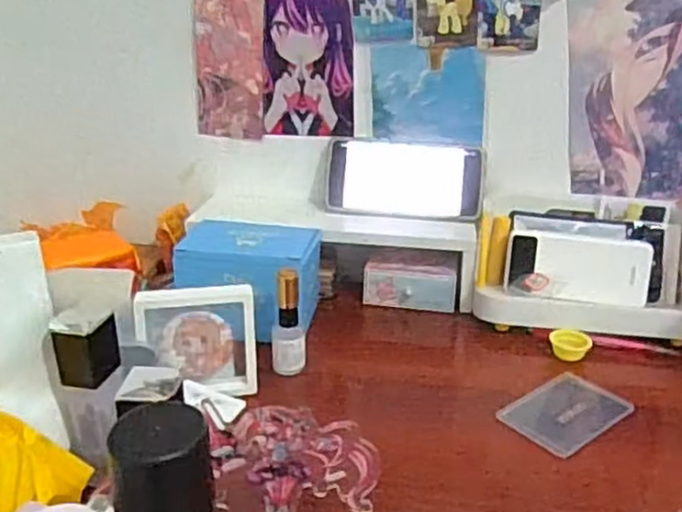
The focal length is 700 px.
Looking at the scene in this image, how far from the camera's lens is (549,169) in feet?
2.411

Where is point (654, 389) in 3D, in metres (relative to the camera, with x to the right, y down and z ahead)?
(0.273, 0.117, 0.592)

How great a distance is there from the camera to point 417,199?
0.749 meters

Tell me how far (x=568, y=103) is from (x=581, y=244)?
148 millimetres

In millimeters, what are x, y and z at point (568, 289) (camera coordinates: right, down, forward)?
(233, 34, 702)

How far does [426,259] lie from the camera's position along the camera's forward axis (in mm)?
729

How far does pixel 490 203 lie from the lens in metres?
0.746

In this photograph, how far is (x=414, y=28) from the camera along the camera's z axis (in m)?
0.704

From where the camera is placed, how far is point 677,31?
666 millimetres

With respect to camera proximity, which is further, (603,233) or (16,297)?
(603,233)

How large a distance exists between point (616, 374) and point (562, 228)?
186 millimetres

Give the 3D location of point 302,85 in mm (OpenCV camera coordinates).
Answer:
(-40, -180, 744)

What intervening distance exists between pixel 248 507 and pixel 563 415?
271mm

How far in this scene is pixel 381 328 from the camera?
2.277 feet

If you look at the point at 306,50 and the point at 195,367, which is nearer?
the point at 195,367

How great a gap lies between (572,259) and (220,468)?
44.3 cm

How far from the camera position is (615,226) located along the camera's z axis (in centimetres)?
72.9

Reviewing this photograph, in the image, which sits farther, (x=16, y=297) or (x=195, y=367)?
(x=195, y=367)

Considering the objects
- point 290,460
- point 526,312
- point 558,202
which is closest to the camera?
point 290,460

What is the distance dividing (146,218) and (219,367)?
276mm

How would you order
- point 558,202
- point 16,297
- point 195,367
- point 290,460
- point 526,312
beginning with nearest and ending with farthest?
point 290,460 → point 16,297 → point 195,367 → point 526,312 → point 558,202

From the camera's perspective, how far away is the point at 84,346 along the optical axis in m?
0.449

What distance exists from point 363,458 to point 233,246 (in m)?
0.288
